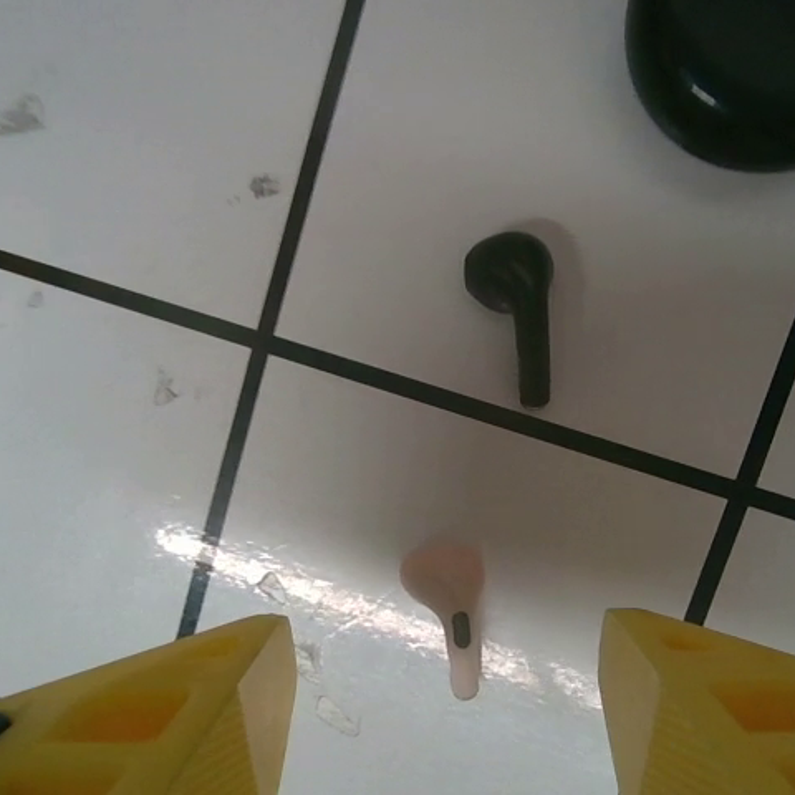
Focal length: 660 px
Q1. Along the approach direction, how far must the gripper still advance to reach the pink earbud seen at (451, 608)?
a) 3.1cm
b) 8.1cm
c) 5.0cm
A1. a

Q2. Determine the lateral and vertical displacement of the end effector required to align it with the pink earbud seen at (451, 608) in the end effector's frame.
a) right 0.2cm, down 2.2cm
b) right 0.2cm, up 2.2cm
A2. a

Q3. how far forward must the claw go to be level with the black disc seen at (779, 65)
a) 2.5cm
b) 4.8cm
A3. b

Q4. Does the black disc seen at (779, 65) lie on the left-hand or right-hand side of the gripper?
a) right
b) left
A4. a

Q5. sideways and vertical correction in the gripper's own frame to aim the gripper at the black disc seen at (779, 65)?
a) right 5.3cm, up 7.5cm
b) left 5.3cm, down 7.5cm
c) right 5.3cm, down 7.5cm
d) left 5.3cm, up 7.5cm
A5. a

